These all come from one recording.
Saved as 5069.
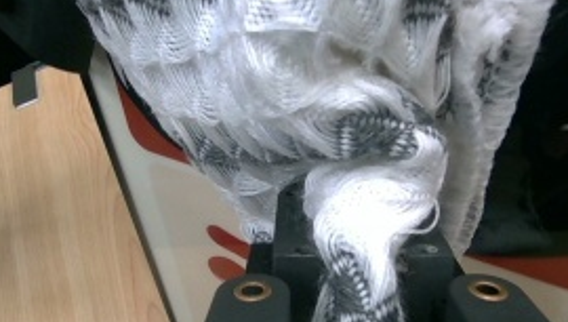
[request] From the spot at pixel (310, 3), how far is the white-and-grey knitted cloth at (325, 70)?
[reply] approximately 1.1 centimetres
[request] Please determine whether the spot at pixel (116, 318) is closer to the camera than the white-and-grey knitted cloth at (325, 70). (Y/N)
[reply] N
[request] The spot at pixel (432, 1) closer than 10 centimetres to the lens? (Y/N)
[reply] Y
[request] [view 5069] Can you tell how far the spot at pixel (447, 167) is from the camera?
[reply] approximately 8.3 centimetres
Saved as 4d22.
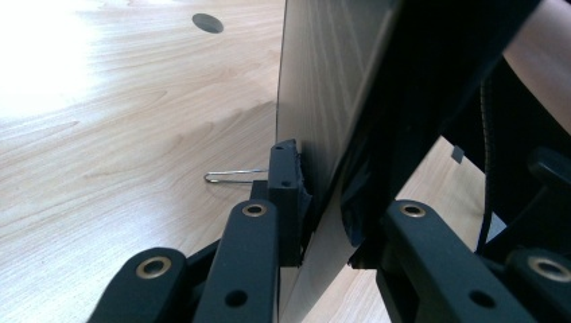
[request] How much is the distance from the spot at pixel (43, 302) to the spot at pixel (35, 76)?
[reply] approximately 21.7 centimetres
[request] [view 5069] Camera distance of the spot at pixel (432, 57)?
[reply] approximately 7.2 centimetres
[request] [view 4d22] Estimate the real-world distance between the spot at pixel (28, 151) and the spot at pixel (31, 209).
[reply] approximately 5.5 centimetres
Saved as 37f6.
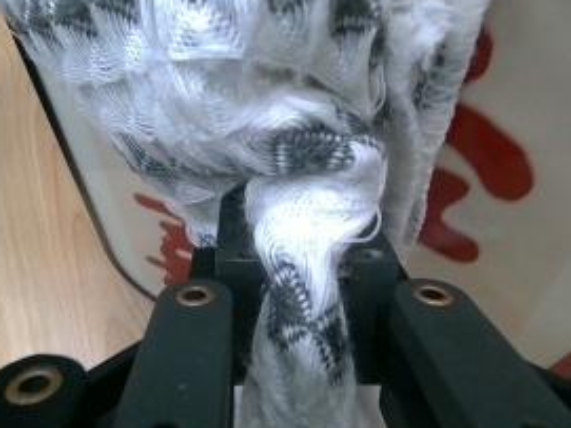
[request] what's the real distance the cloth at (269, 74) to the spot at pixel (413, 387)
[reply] approximately 5.2 centimetres
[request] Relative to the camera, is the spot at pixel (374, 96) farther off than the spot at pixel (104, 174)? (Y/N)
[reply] N
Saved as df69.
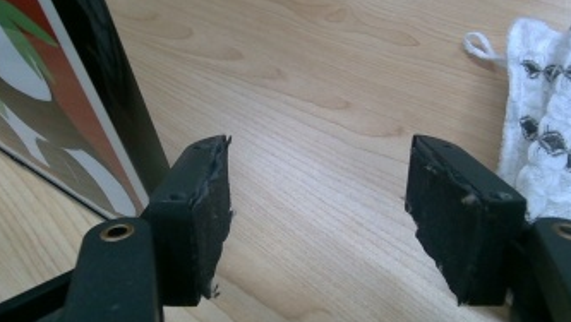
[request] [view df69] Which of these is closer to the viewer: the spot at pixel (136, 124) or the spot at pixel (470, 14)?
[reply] the spot at pixel (136, 124)
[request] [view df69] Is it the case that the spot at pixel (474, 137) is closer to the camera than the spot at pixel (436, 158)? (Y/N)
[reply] N
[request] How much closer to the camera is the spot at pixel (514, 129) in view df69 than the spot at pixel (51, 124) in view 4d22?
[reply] 11.0 centimetres
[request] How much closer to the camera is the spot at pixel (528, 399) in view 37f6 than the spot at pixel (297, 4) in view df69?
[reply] 20.3 centimetres
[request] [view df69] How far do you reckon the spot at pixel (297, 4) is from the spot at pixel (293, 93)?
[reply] approximately 7.9 centimetres
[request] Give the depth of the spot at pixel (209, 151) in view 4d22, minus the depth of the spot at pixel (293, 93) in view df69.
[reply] 9.6 centimetres
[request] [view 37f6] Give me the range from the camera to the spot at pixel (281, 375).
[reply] approximately 7.5 centimetres
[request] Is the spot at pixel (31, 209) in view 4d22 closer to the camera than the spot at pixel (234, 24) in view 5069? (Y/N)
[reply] N
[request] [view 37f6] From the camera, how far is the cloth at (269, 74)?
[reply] approximately 7.2 centimetres
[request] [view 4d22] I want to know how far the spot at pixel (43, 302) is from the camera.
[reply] approximately 19.4 centimetres
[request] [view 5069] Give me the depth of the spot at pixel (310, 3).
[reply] approximately 6.8 centimetres
